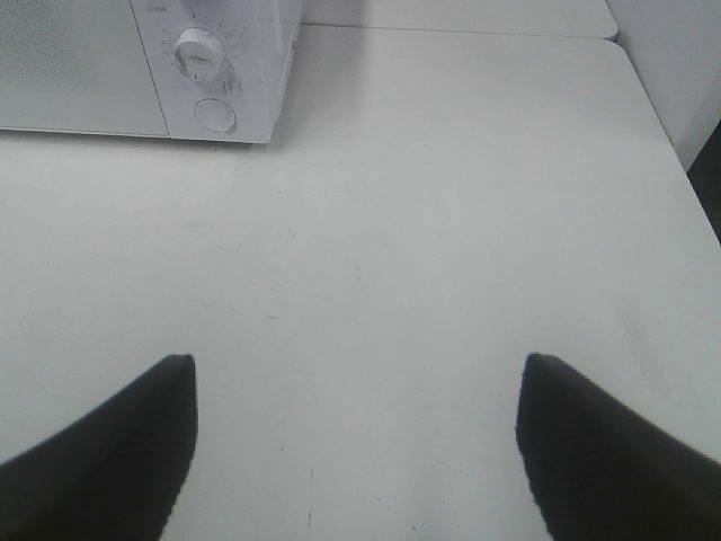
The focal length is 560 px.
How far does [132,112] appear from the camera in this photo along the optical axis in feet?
1.640

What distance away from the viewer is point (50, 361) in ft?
1.289

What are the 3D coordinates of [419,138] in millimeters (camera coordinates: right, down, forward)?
(59, -110, 559)

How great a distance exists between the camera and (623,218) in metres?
0.497

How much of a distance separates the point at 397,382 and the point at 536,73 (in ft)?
1.373

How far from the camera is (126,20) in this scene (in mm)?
433

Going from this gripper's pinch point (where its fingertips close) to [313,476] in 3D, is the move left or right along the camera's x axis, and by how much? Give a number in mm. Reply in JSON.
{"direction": "left", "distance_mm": 29}

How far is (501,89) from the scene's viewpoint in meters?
0.615

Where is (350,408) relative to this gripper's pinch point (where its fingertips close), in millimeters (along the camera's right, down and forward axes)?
(-6, 75, 255)

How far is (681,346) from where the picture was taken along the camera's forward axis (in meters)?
0.414

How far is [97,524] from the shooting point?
3.00 inches

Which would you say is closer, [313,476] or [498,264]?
[313,476]

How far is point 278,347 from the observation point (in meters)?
0.404

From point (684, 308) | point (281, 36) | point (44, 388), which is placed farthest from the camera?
point (281, 36)

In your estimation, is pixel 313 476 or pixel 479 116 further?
pixel 479 116

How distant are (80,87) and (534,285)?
0.413 m

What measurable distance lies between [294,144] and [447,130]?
0.508 feet

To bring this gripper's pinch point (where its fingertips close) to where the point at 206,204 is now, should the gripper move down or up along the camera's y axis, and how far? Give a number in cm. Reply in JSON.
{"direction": "up", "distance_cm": 7.0}

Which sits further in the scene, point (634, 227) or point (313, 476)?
point (634, 227)

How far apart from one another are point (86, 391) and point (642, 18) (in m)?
0.672

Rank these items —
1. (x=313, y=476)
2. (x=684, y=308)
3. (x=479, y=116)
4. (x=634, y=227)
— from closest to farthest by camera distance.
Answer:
1. (x=313, y=476)
2. (x=684, y=308)
3. (x=634, y=227)
4. (x=479, y=116)

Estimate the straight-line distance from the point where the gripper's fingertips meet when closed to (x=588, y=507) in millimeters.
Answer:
48

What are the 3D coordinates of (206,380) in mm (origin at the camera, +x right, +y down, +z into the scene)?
(-105, 90, 386)

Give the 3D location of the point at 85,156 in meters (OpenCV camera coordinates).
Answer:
(-0.256, -0.086, 0.528)

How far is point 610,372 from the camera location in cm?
39.9

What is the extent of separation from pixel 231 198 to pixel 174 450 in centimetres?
40.9

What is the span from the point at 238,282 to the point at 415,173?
196mm
